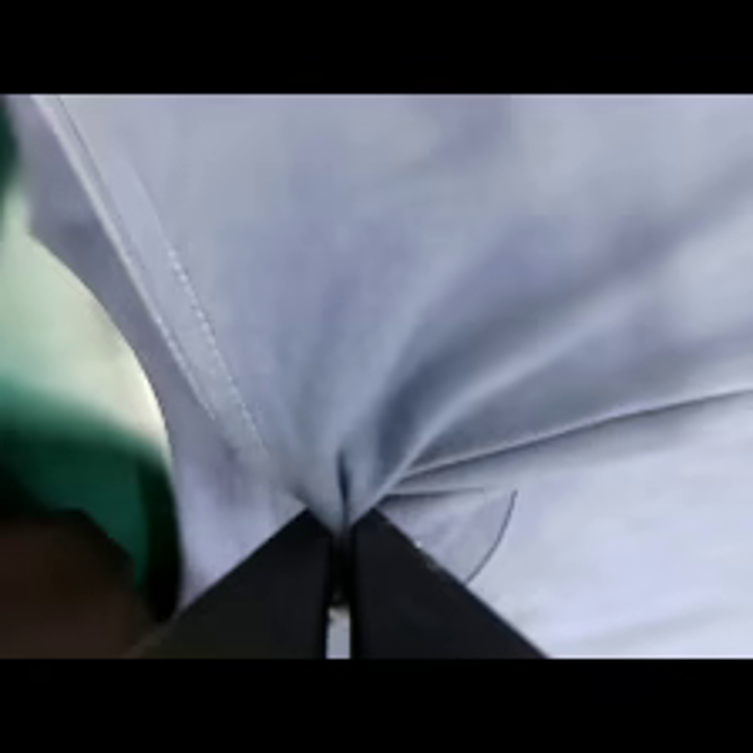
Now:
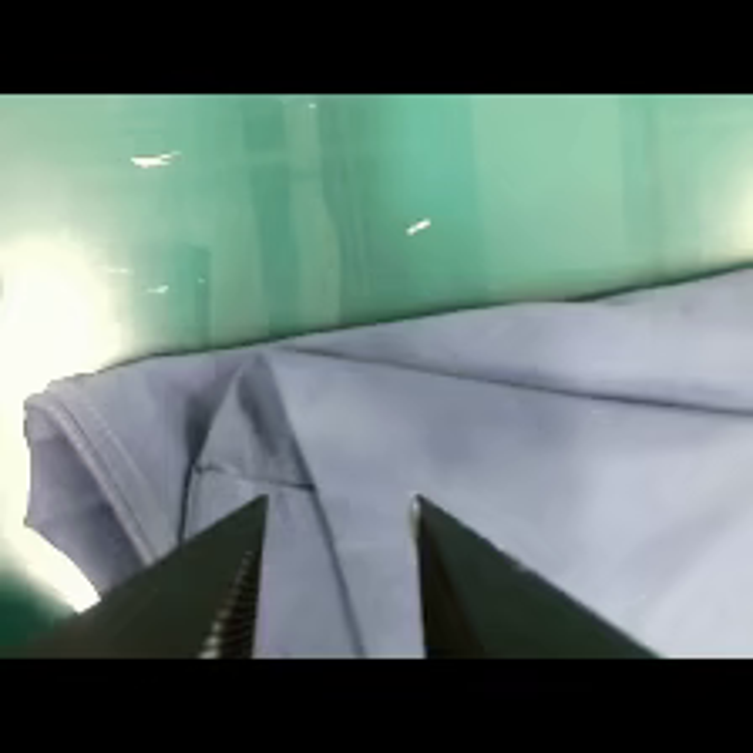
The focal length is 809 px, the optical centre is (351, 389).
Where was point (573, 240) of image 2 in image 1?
out of view
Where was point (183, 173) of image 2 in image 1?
out of view
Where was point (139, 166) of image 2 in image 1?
out of view
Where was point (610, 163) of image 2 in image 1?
out of view
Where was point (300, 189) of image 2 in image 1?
out of view
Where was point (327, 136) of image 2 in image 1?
out of view
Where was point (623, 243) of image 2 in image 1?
out of view
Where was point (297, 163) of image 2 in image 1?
out of view
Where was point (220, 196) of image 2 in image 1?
out of view
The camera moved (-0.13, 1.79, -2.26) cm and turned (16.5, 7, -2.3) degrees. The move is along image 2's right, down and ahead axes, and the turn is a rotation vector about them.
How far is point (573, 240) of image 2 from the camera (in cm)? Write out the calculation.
In image 1: out of view, so can't triangulate
Estimated depth ≈ 26.0 cm
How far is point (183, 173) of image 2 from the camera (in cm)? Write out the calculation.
In image 1: out of view, so can't triangulate
Estimated depth ≈ 23.9 cm
